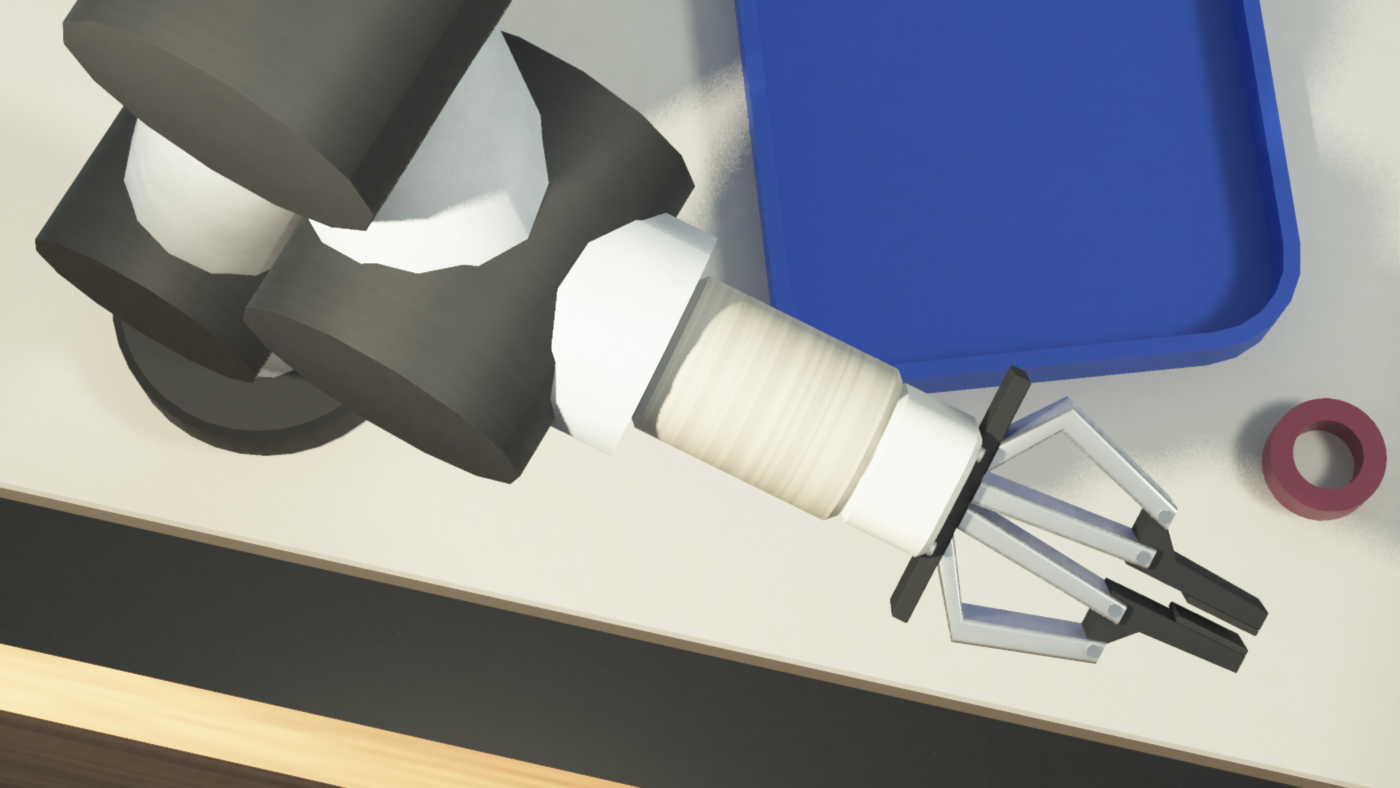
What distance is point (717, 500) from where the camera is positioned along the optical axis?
4.366ft

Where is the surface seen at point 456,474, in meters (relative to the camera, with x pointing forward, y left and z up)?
(1.332, 0.111, -0.037)

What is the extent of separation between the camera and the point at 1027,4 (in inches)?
54.79

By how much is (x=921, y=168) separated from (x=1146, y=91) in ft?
0.374

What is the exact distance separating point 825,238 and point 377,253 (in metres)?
0.494

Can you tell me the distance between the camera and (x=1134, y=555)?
3.095ft

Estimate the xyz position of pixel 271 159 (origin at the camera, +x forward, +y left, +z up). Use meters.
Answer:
(0.833, 0.122, 0.067)

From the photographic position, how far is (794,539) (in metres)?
1.327

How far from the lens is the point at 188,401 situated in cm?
130.3

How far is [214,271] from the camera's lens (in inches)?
44.45

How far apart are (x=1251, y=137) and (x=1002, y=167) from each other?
119 millimetres

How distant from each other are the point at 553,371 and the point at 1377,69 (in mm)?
615

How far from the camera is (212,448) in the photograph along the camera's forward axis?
4.374 ft

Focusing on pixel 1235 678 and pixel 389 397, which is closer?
pixel 389 397

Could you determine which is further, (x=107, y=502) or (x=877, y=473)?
(x=107, y=502)

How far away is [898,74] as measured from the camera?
1.382 metres

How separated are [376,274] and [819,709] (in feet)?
3.630

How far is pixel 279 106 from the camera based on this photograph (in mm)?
790

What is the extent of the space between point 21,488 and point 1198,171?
22.15 inches

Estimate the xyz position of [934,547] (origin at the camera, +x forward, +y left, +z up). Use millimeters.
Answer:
(938, -75, -49)
